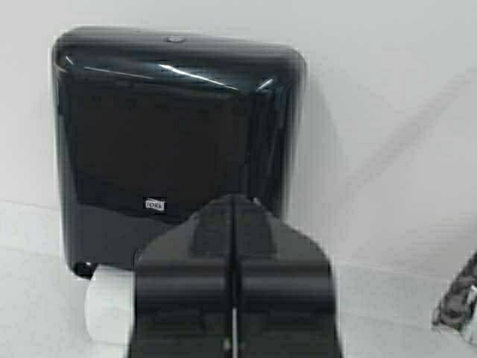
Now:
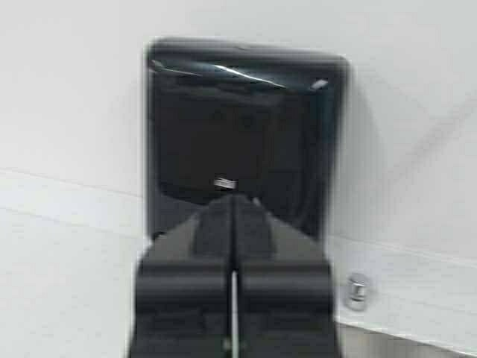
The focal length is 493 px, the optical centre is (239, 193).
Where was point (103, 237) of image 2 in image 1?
[30, 259]
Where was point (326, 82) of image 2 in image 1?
[276, 80]
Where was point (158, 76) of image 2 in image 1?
[70, 76]
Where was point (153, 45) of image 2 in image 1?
[63, 40]
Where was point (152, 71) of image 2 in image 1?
[62, 71]
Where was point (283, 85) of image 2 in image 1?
[228, 85]
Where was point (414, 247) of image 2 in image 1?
[379, 260]
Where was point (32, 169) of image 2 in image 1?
out of view
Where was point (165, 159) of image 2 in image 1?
[88, 174]
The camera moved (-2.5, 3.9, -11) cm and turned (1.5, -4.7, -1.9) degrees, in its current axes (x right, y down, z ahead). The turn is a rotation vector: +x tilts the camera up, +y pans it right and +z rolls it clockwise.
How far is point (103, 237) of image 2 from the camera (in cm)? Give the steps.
Same point in image 1: (30, 259)
Lens distortion: small
Corrected for the turn = (30, 259) rotated by (-1.5, 4.7, 1.9) degrees = (73, 264)
Shift in x = 73 - 103 = -30 px
Pixels from centre = 73 - 239 = -166 px
Depth = (focal length × move right - pixels from centre × move ahead) / shift = (493 × (-2.5) - (-166) × (-11)) / (-30) = (-1232.5 - 1826) / (-30) = -3058.5 / (-30) = 102.0 cm
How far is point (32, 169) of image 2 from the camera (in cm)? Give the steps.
Same point in image 1: out of view, so can't triangulate
Depth by eye ≈ 103.1 cm
